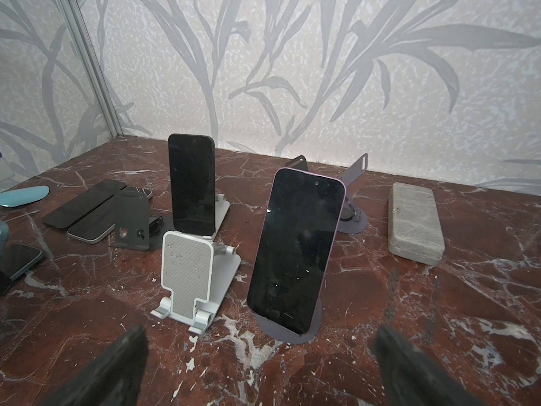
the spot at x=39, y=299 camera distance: 0.29 m.
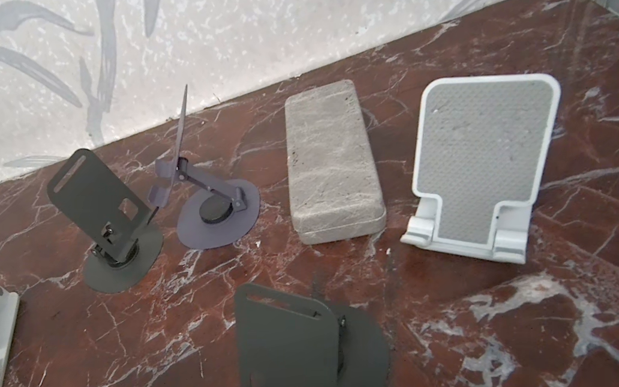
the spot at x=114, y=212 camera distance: 0.32 m.
